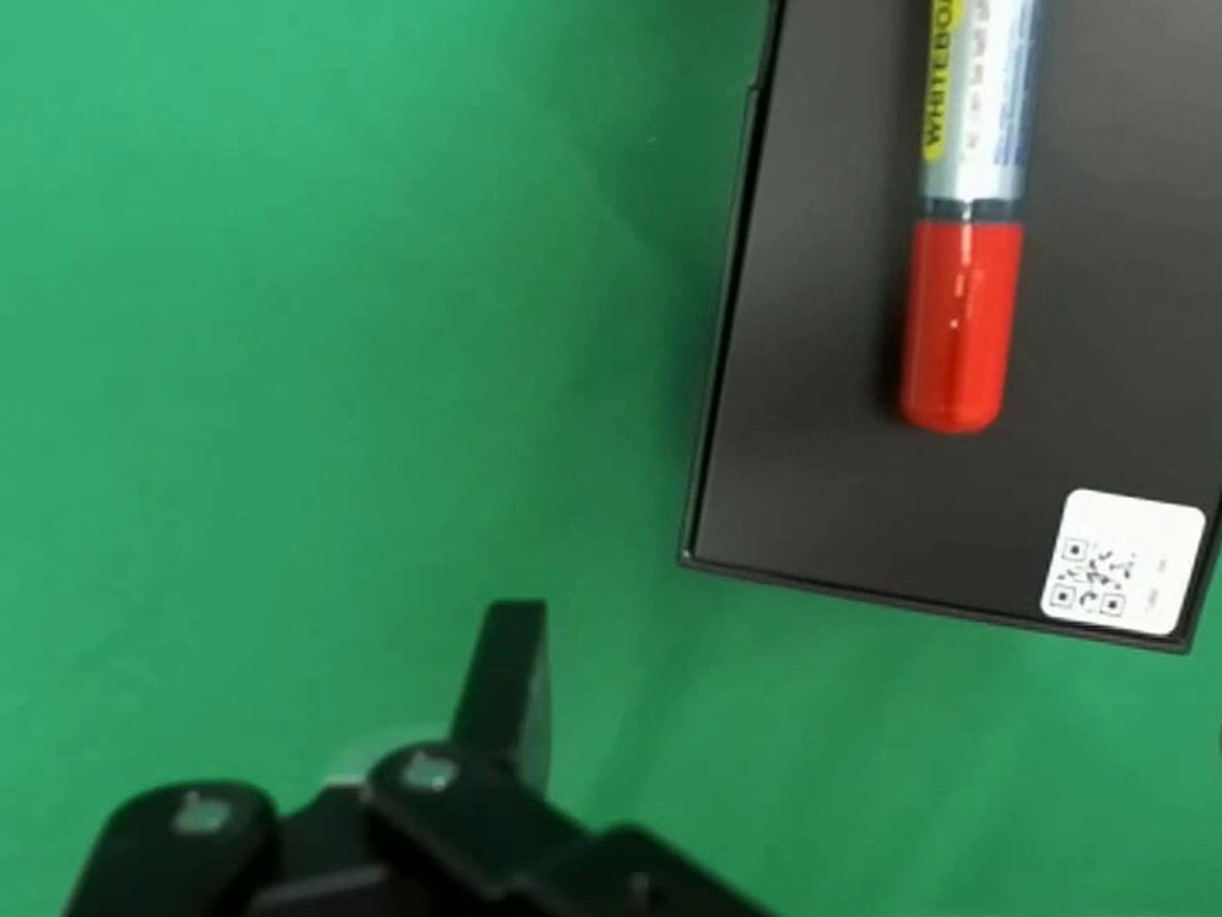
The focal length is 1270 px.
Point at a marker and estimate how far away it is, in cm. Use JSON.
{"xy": [975, 221], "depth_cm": 20.8}
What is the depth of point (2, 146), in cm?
31.9
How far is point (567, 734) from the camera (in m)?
0.345
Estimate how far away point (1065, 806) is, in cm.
33.4
